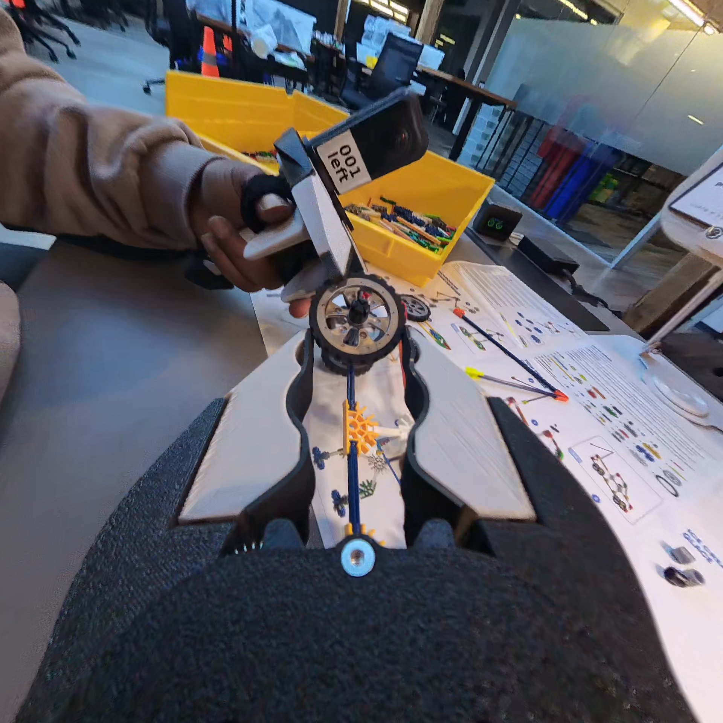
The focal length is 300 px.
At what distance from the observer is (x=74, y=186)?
0.233m

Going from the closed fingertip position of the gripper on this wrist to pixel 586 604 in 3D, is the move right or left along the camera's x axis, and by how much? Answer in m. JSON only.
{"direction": "right", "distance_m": 0.037}

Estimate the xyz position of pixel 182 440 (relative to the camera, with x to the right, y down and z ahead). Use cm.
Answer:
(-4.6, 2.0, 7.8)

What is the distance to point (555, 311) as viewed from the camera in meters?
0.455

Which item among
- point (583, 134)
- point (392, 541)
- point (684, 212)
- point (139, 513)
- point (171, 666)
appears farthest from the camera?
point (583, 134)

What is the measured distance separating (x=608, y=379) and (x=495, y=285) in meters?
0.190

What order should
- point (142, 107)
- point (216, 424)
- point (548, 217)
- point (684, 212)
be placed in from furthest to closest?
point (548, 217), point (142, 107), point (684, 212), point (216, 424)

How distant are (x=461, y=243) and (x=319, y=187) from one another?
46.9cm

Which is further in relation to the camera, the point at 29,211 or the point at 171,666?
the point at 29,211

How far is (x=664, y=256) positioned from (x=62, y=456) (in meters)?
6.193

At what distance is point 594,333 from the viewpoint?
0.456 metres

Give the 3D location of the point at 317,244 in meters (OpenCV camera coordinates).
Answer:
(-0.021, -0.055, 0.143)

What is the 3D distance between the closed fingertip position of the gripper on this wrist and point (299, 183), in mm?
85

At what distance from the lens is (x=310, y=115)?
598 mm

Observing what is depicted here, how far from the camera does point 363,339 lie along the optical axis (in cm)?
14.0

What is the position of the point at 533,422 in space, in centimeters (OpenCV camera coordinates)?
(15.9, 5.6, 28.0)

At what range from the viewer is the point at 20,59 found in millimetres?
219

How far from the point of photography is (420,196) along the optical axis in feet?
1.890

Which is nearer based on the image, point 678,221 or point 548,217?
point 678,221

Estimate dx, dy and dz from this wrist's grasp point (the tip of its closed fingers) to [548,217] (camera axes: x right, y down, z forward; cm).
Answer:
(270.1, -205.7, 422.2)

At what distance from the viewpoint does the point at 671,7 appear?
3042 millimetres

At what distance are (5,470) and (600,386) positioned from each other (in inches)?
19.43

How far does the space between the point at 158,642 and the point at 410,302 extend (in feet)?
1.121

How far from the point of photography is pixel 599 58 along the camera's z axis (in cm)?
356.5

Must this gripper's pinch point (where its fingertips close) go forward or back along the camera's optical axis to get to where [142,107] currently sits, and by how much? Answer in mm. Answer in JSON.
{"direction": "forward", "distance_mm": 2521}

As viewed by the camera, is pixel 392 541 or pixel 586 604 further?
pixel 392 541

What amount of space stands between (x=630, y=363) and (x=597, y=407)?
0.481 ft
